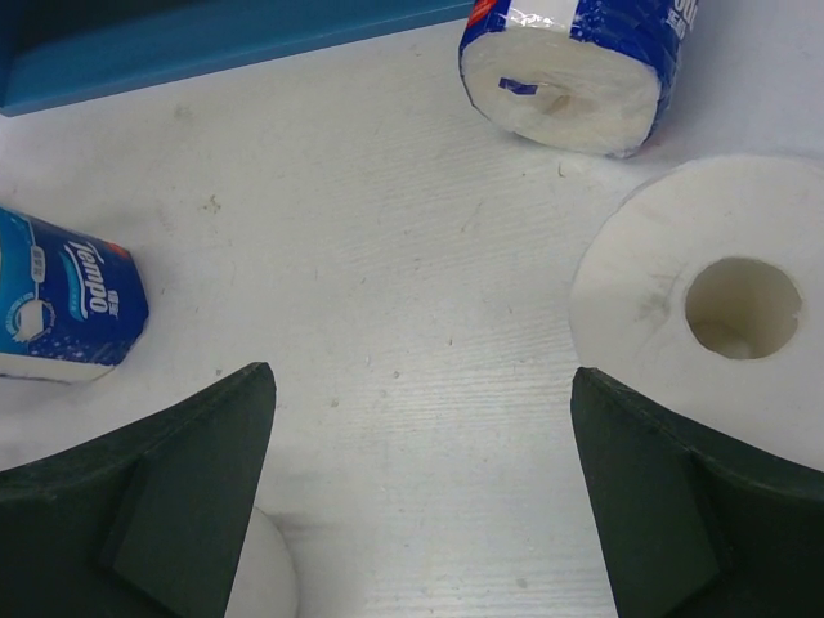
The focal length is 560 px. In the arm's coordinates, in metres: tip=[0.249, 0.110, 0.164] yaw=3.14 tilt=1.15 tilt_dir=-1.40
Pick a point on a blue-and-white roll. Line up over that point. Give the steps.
Blue-and-white roll: pixel (567, 61)
Spot straight below the gripper: (536, 412)
Gap right in the image ≈ 0.036 m
Gap up in the image ≈ 0.146 m
Image right, in the arm's axes = (cos(yaw), sin(yaw)) = (cos(3.14), sin(3.14)) = (-1.000, 0.002)
Image up, in the arm's axes = (-sin(yaw), cos(yaw)) = (-0.002, -1.000)
Move = gap right * image right + gap up * image up = 0.036 * (-1.000, 0.002) + 0.146 * (-0.002, -1.000) = (-0.036, -0.146) m
New position = tip + move = (0.249, 0.110) + (-0.036, -0.146) = (0.213, -0.036) m
Distance to move = sqrt((-0.036)^2 + (-0.146)^2) = 0.150 m
Lined up before moving (within 0.02 m)? 0.150 >= 0.02, so no
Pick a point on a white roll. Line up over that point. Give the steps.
White roll: pixel (764, 308)
Spot straight below the gripper: (536, 412)
Gap right in the image ≈ 0.100 m
Gap up in the image ≈ 0.031 m
Image right, in the arm's axes = (cos(yaw), sin(yaw)) = (cos(3.14), sin(3.14)) = (-1.000, 0.002)
Image up, in the arm's axes = (-sin(yaw), cos(yaw)) = (-0.002, -1.000)
Move = gap right * image right + gap up * image up = 0.100 * (-1.000, 0.002) + 0.031 * (-0.002, -1.000) = (-0.100, -0.031) m
New position = tip + move = (0.249, 0.110) + (-0.100, -0.031) = (0.149, 0.079) m
Distance to move = sqrt((-0.100)^2 + (-0.031)^2) = 0.105 m
Lined up before moving (within 0.02 m)? 0.105 >= 0.02, so no
